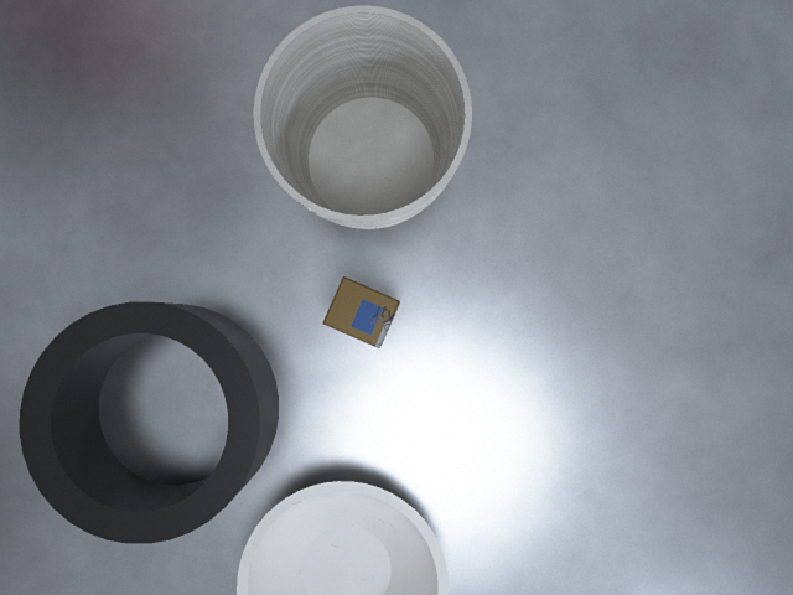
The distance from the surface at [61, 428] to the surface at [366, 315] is 14 centimeters.
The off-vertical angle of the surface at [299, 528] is 49 deg.
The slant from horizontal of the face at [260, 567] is 52 deg.
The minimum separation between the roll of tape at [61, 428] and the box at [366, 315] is 4 centimeters.
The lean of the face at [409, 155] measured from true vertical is 90 deg.
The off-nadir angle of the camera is 2 deg.
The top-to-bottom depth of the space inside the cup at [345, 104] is 8 centimeters.
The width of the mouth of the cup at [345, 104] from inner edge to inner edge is 8 centimeters.
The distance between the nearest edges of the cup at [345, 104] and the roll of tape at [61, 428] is 6 centimeters.
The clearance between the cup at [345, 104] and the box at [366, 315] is 2 centimeters.
